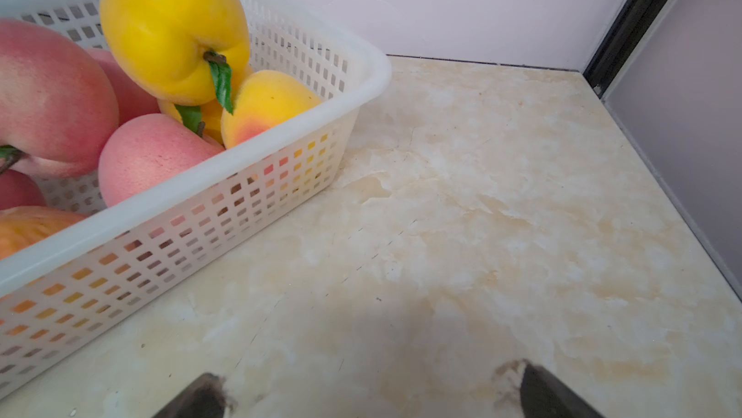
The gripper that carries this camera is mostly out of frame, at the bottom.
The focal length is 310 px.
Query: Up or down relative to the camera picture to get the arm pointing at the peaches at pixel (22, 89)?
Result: Up
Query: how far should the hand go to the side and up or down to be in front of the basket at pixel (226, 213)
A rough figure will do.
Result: Left 89mm, up 4mm
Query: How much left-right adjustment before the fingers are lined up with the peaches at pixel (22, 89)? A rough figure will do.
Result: Left 179mm
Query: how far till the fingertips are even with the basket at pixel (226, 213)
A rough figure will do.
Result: 104mm
